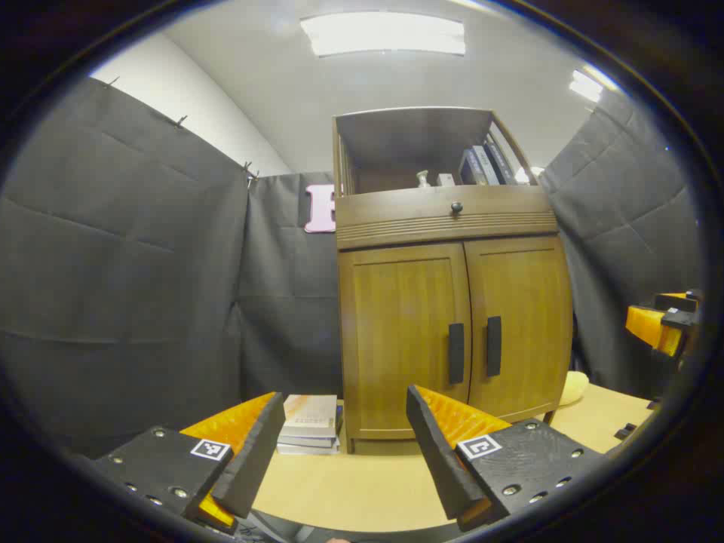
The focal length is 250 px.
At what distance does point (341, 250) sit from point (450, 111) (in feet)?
2.556

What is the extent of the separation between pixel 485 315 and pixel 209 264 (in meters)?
1.079

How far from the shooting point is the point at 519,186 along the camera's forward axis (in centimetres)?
53.4

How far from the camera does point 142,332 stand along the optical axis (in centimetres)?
54.0

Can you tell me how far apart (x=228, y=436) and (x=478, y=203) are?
66.1cm

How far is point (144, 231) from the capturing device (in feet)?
2.044

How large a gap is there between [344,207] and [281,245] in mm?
741

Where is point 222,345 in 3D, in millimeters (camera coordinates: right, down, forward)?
(-605, 366, 880)

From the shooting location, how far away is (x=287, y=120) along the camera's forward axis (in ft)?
6.738

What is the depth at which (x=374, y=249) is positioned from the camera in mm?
571

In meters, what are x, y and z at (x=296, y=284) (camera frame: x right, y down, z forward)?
(-0.327, 0.075, 1.177)

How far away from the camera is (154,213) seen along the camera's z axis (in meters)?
0.672

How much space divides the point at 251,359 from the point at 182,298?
50.3 cm

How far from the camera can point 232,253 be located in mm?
1104

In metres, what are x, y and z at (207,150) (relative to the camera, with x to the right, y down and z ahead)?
(-0.862, -0.805, 1.010)

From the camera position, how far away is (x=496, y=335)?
0.467m

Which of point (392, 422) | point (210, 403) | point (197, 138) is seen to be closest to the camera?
point (392, 422)

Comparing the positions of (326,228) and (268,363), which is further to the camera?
(326,228)

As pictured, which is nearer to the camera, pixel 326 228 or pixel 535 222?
pixel 535 222

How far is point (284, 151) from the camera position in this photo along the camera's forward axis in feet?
8.444

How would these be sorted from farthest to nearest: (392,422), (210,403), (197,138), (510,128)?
(197,138), (210,403), (510,128), (392,422)

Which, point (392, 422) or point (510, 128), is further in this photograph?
point (510, 128)

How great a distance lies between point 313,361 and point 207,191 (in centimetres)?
112.2
